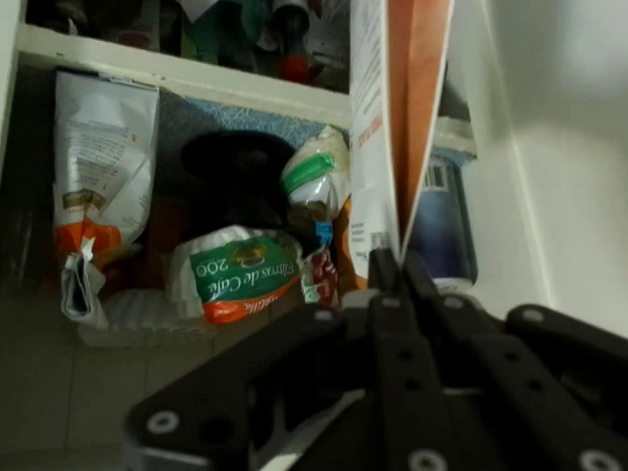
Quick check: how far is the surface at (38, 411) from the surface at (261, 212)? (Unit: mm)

304

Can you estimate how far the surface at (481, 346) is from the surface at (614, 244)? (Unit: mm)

350

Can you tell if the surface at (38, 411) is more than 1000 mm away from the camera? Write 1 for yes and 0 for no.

0

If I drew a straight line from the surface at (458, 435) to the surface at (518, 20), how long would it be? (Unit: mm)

481

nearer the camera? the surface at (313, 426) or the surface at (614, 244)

surface at (313, 426)

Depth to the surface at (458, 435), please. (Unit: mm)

86

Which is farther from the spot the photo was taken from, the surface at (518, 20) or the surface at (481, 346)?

surface at (518, 20)

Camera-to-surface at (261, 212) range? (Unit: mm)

425

